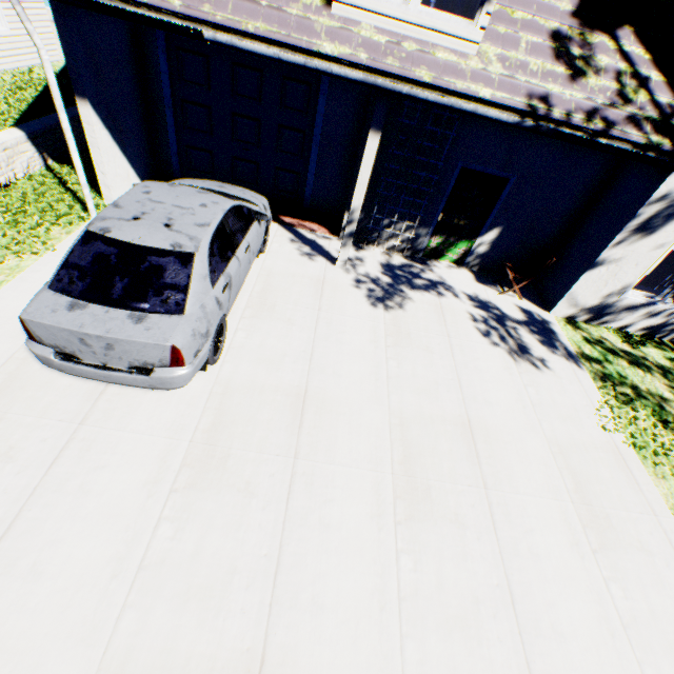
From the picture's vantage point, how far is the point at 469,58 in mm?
4836

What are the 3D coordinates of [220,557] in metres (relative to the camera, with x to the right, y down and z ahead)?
(-1.14, 2.16, 3.29)

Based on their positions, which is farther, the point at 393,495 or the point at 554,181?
the point at 554,181

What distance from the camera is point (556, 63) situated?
5008 mm

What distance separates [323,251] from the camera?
24.9 feet

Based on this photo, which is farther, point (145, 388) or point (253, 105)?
point (253, 105)

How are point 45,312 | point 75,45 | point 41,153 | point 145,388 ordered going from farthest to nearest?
point 41,153 → point 75,45 → point 145,388 → point 45,312

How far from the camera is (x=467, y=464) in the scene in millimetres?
4574

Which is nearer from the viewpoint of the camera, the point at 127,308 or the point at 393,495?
the point at 127,308

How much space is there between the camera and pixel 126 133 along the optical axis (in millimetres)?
7031

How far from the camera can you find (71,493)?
134 inches

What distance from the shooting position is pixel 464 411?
5.22 meters

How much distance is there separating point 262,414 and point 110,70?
6.95 m

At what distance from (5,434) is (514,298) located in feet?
29.7

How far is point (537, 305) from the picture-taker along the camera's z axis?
7.89 m

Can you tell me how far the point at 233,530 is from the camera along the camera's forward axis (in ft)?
11.4

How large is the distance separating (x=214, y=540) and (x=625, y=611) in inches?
178

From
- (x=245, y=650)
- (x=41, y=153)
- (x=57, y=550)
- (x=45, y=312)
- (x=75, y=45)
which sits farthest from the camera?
(x=41, y=153)

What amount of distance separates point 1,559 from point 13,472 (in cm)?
82

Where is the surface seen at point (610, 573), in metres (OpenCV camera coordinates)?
(3.22, 2.79, 3.97)

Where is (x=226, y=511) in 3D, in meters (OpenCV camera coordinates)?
(-1.17, 1.85, 3.58)

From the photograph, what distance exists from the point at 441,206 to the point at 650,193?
3525mm

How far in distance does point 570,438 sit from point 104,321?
6.58 m
